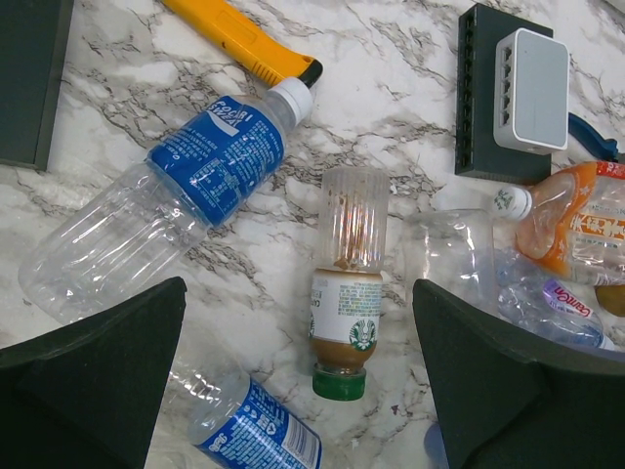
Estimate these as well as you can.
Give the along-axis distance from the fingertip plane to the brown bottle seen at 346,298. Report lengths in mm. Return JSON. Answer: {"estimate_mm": 61}
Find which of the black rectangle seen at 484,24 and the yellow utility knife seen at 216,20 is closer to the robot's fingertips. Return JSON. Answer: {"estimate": "yellow utility knife"}
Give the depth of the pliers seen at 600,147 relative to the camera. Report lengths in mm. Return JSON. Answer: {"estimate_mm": 421}
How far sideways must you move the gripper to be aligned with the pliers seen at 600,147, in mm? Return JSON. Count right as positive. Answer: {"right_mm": 324}
